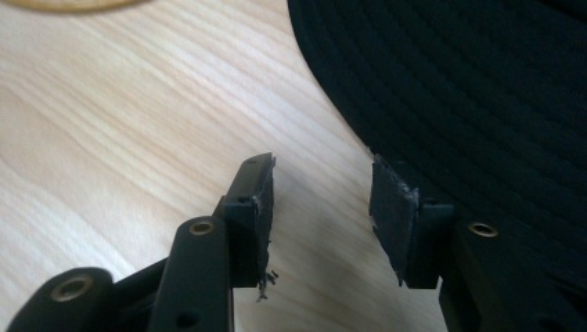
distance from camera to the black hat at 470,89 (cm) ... 10.5
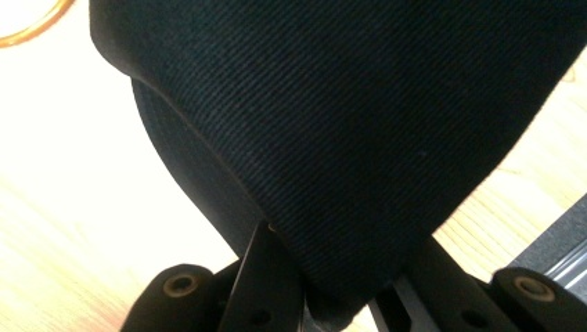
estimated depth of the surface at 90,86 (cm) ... 19.4
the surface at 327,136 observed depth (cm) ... 6.3
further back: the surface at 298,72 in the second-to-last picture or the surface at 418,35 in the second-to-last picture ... surface at 298,72 in the second-to-last picture
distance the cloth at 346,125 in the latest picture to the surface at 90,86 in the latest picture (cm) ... 19.9
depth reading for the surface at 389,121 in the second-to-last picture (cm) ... 11.5
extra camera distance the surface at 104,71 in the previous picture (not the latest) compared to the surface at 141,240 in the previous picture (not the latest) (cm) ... 2.7
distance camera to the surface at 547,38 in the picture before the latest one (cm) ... 9.2
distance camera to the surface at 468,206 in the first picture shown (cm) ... 10.6
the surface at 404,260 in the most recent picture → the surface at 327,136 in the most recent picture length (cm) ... 3.3
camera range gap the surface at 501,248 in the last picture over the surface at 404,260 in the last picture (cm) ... 13.8
